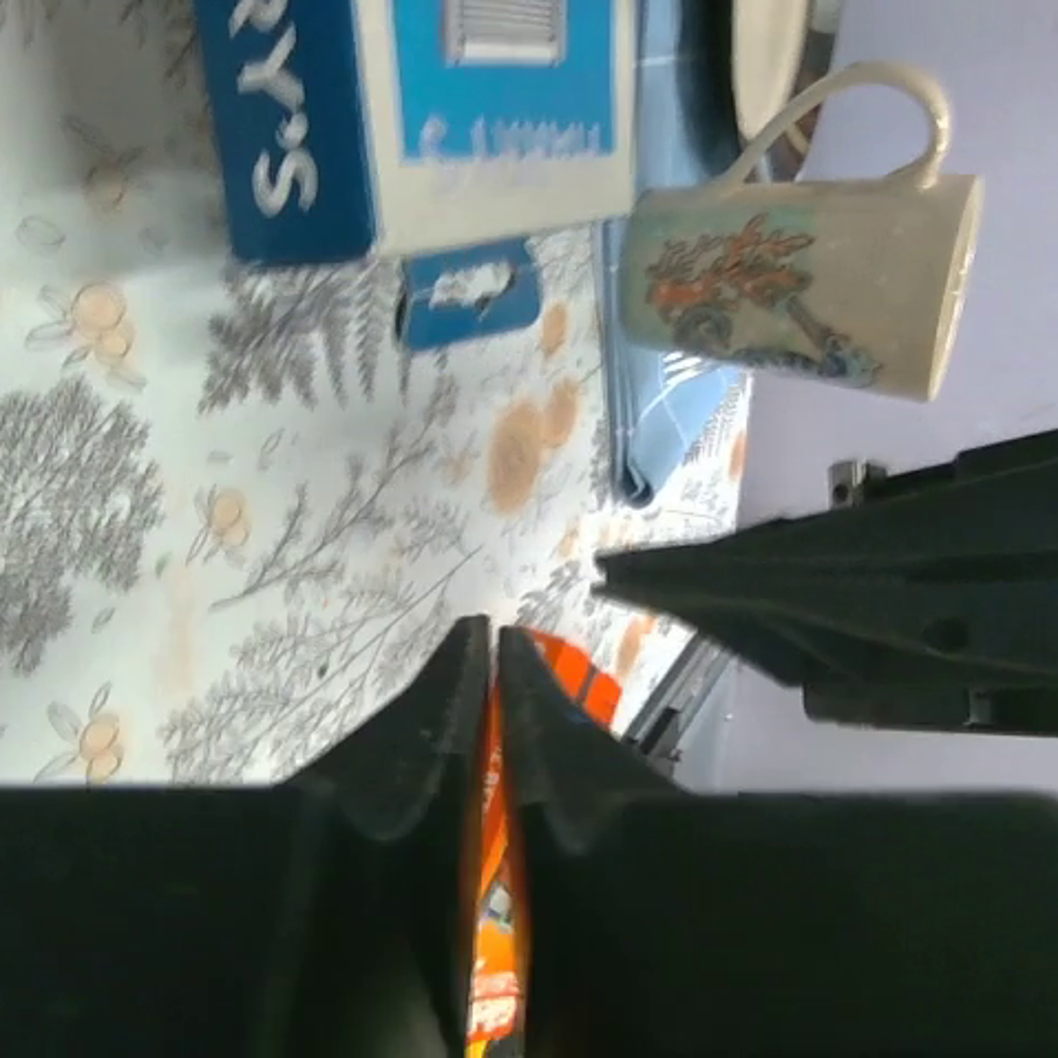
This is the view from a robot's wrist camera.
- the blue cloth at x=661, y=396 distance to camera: 47.1 centimetres
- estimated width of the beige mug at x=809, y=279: 12.2 centimetres
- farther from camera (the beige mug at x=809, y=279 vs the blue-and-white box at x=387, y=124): the beige mug
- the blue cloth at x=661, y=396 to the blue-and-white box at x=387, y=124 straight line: 35.1 centimetres
